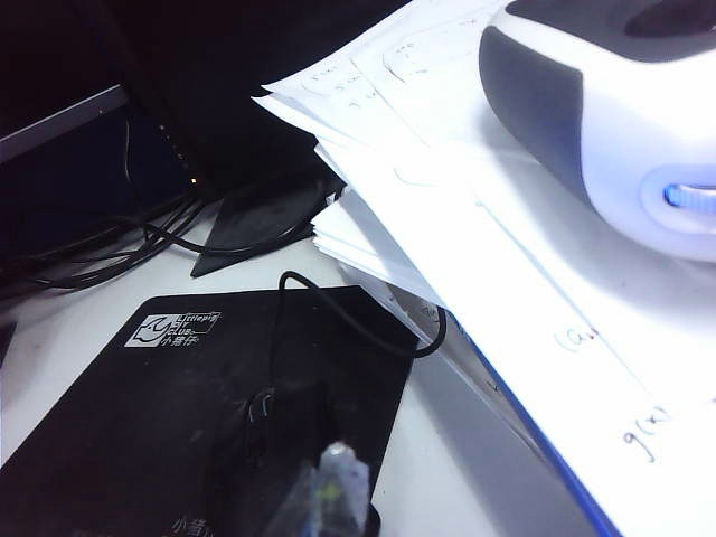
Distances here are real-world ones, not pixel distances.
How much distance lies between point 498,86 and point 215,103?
300 millimetres

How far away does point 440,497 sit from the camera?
219 mm

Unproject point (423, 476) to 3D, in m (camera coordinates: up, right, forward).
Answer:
(-0.094, 0.027, 0.229)

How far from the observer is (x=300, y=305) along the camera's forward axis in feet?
1.17

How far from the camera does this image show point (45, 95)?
0.41 meters

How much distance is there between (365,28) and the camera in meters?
0.39

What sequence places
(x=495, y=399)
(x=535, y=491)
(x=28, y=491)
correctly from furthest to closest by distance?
(x=28, y=491)
(x=495, y=399)
(x=535, y=491)

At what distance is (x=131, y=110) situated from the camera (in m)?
0.52

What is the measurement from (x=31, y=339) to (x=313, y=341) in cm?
28.9

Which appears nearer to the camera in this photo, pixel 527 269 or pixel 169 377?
pixel 527 269

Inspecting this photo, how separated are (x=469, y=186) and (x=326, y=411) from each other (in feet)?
0.43

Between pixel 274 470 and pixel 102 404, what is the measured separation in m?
0.19

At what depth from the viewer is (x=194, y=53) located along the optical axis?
1.284ft

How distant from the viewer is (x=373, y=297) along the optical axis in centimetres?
33.2

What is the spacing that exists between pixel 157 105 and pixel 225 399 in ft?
0.82

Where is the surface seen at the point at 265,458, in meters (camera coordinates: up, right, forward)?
(-0.081, -0.042, 0.217)

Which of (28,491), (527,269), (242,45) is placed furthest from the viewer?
(242,45)

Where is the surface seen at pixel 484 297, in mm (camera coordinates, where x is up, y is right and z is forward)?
(-9, 37, 155)

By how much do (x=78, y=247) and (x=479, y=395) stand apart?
0.49 m

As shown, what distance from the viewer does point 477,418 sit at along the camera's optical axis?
24.2cm

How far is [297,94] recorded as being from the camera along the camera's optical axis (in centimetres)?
29.9

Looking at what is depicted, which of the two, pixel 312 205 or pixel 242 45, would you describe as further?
pixel 312 205
